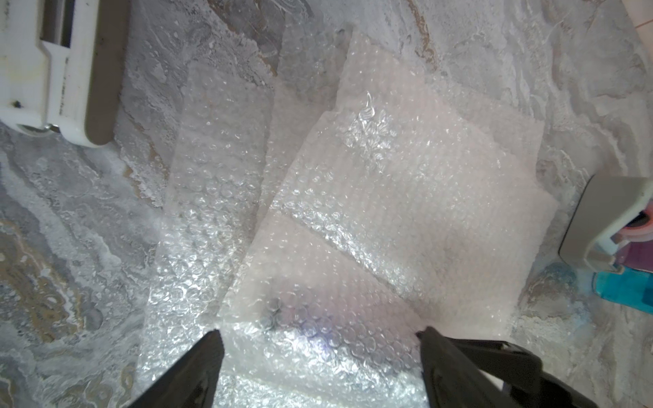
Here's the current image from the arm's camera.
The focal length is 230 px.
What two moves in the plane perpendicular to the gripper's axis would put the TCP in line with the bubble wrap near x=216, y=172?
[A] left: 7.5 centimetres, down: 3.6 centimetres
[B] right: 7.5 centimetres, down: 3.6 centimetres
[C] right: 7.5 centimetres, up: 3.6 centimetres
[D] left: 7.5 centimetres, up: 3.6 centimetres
D
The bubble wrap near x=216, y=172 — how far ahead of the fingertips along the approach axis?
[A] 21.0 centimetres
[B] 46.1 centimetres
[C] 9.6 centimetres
C
